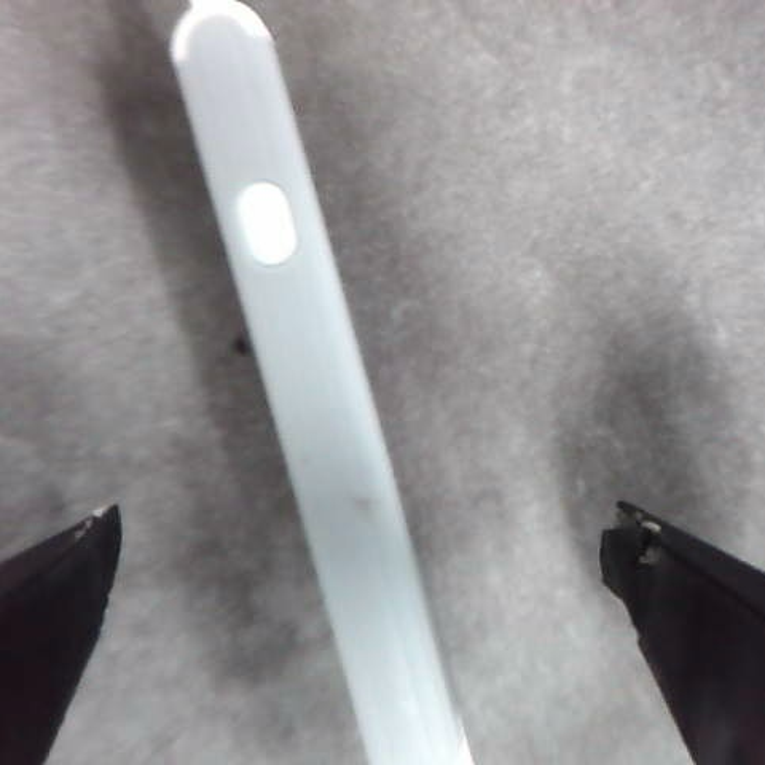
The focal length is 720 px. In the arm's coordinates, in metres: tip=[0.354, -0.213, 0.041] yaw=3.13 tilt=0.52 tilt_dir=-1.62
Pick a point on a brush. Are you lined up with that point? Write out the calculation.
Brush: at (306, 400)
Spot straight below the gripper: (370, 547)
Gap right in the picture ≈ -0.013 m
Gap up in the picture ≈ 0.031 m
Picture right, in the arm's axes = (cos(yaw), sin(yaw)) = (cos(3.13), sin(3.13)) = (-1.000, 0.012)
Picture up, in the arm's axes = (-sin(yaw), cos(yaw)) = (-0.012, -1.000)
Move = gap right × picture right + gap up × picture up = -0.013 × (-1.000, 0.012) + 0.031 × (-0.012, -1.000) = (0.013, -0.031) m
Target = tip + move = (0.354, -0.213) + (0.013, -0.031) = (0.367, -0.244) m
Length of the move = √(0.013² + (-0.031)²) = 0.034 m
Lined up (within 0.02 m)? 0.034 ≥ 0.02, so no
